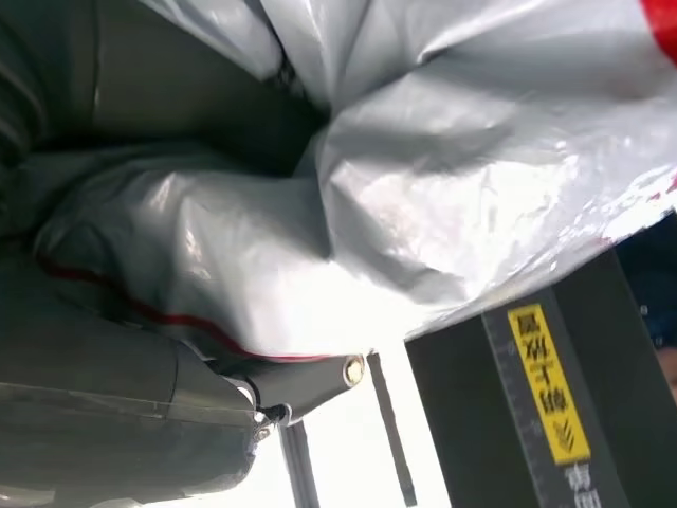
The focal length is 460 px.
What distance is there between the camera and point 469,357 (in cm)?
30.5

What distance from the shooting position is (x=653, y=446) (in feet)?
0.924

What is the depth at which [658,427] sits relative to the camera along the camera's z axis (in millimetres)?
284

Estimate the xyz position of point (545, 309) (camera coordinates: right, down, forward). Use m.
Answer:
(0.137, 0.037, 0.306)

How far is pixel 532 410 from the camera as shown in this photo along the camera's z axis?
11.53 inches

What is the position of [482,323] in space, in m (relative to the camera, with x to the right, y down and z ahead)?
(0.096, 0.047, 0.308)

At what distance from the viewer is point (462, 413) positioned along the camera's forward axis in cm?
29.7

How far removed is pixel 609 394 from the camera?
29.1cm

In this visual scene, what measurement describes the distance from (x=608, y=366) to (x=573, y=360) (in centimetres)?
2.1

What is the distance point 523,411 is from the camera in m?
0.294

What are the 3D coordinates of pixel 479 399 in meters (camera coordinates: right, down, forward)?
(0.091, 0.095, 0.298)

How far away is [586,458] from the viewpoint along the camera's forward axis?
283 mm

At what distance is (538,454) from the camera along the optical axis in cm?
28.7
